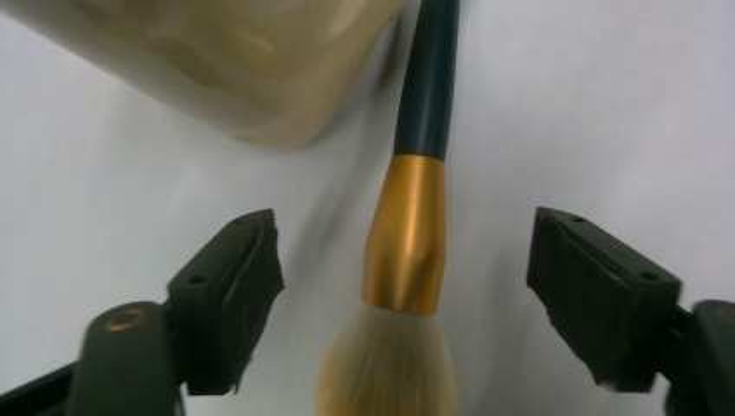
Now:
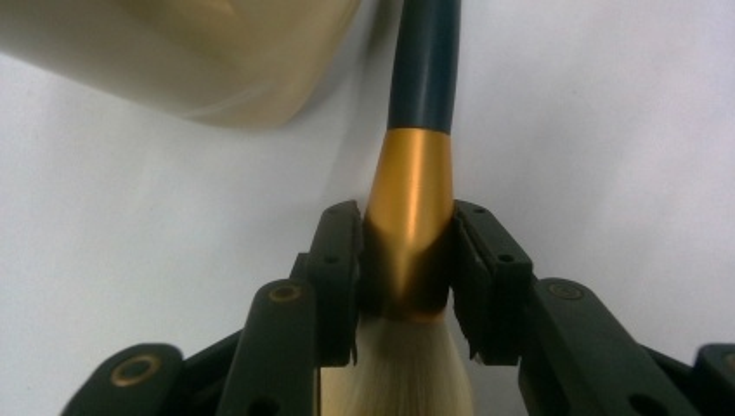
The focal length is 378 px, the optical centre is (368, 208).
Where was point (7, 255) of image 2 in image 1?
[59, 247]
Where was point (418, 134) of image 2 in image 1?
[418, 160]
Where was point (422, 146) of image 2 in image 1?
[420, 170]
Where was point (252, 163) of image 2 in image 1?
[275, 177]
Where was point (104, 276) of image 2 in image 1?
[140, 270]
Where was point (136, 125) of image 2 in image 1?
[178, 140]
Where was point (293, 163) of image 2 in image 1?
[311, 179]
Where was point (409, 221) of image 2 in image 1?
[409, 229]
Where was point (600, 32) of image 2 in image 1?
[578, 79]
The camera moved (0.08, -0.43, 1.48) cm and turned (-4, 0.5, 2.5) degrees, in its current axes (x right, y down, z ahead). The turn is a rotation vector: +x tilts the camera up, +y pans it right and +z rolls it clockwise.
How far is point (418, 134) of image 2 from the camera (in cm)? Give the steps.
Same point in image 1: (418, 160)
Lens distortion: small
Corrected for the turn = (418, 160) rotated by (4, -0.5, -2.5) degrees = (412, 131)
Parallax in x = 412 - 418 = -6 px, too small to triangulate
Depth by eye ≈ 8.1 cm
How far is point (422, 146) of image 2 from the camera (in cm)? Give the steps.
Same point in image 1: (420, 170)
Lens distortion: small
Corrected for the turn = (420, 170) rotated by (4, -0.5, -2.5) degrees = (415, 141)
Parallax in x = 415 - 422 = -7 px, too small to triangulate
Depth by eye ≈ 8.1 cm
